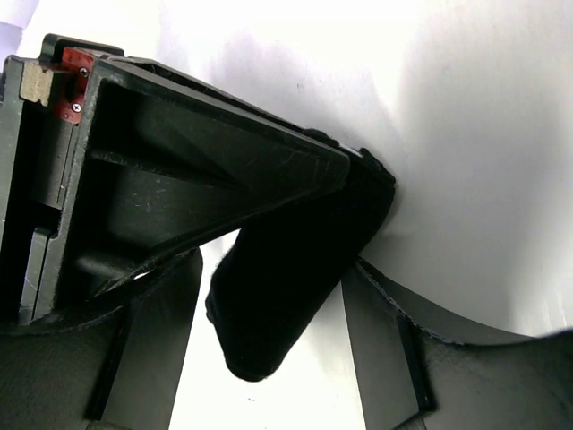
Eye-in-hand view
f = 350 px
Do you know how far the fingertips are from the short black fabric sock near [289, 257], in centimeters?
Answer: 1.7 centimeters.
